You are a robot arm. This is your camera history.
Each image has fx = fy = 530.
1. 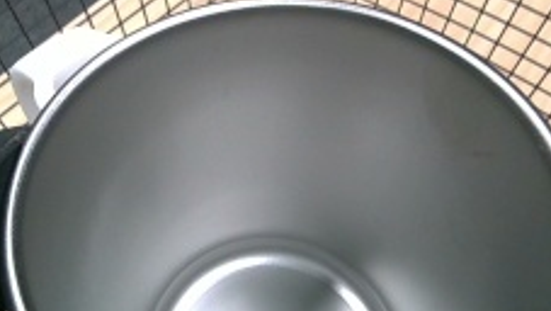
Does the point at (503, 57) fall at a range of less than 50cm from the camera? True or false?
true
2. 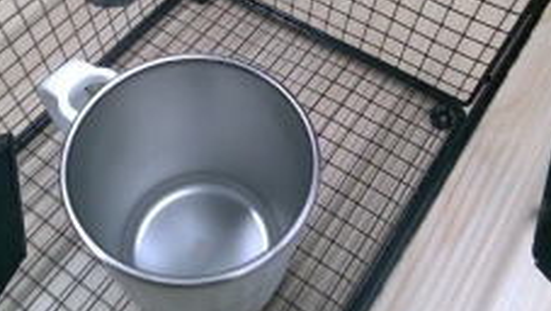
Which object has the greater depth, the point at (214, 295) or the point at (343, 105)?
point at (343, 105)
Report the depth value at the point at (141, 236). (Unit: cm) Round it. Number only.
27
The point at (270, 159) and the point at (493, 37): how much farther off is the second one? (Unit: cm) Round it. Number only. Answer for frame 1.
25
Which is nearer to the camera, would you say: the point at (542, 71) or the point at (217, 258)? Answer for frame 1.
point at (217, 258)
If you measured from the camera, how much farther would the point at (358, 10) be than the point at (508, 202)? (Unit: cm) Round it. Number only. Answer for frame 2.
6
